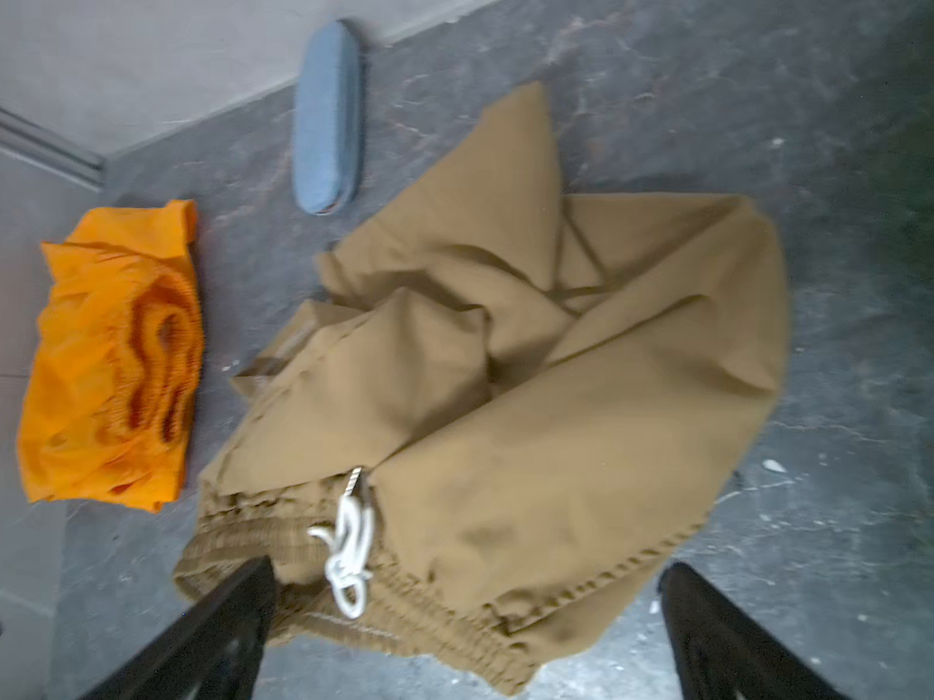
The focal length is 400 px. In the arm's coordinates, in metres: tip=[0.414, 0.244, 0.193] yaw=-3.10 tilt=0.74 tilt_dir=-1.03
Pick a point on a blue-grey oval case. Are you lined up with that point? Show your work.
Blue-grey oval case: at (329, 86)
Where the gripper would land if it went straight down: (557, 492)
Error right in the picture ≈ -0.183 m
Error up in the picture ≈ 0.300 m
Picture right, in the arm's axes = (cos(yaw), sin(yaw)) = (cos(-3.10), sin(-3.10)) = (-0.999, -0.042)
Picture up, in the arm's axes = (-sin(yaw), cos(yaw)) = (0.042, -0.999)
Move = error right × picture right + error up × picture up = -0.183 × (-0.999, -0.042) + 0.300 × (0.042, -0.999) = (0.195, -0.292) m
Target = tip + move = (0.414, 0.244) + (0.195, -0.292) = (0.609, -0.048) m
Length of the move = √(0.195² + (-0.292)²) = 0.351 m
Lined up (within 0.02 m)? 0.351 ≥ 0.02, so no
